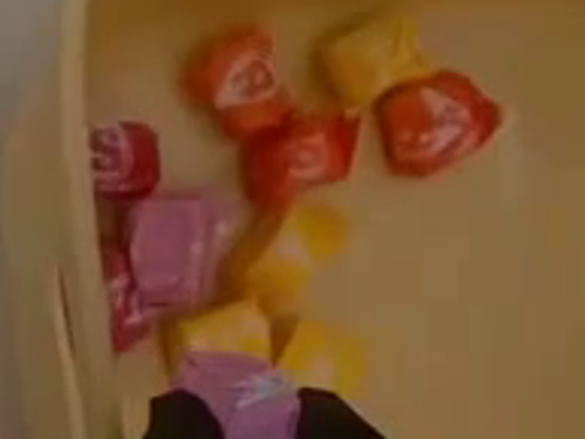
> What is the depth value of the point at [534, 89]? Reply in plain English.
It's about 10.6 in away.
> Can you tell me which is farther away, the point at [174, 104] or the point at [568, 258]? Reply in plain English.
It's the point at [568, 258].
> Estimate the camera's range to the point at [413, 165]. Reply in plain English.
Looks like 9.8 in.
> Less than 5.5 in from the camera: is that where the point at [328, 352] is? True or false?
false
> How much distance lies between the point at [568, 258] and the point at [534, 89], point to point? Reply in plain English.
I'd say 1.8 in.
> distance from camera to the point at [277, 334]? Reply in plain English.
It's 9.1 in away.
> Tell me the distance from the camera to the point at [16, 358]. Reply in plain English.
8.6 in from the camera.
